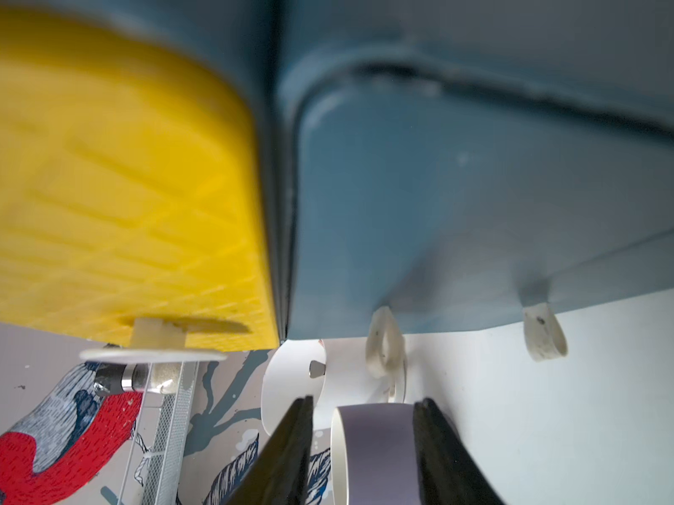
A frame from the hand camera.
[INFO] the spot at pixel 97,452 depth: 0.552 meters
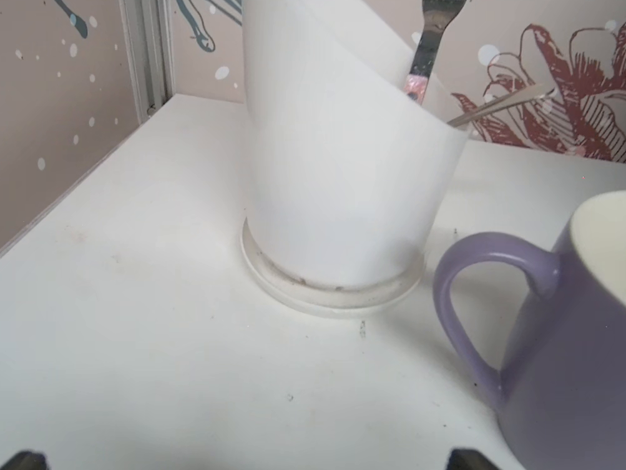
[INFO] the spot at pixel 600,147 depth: 0.465 meters
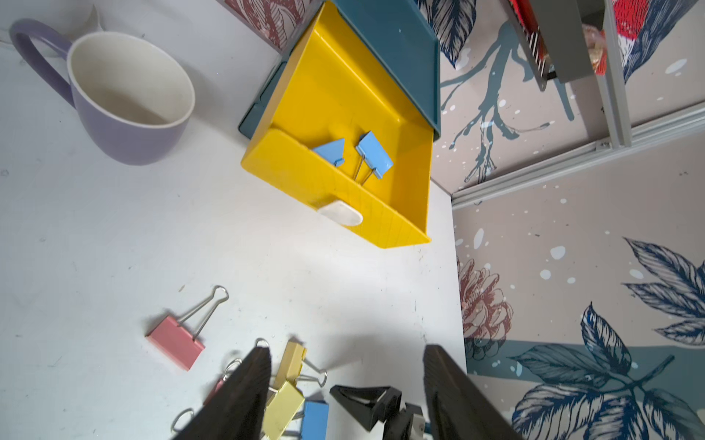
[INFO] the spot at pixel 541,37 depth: 0.321 meters
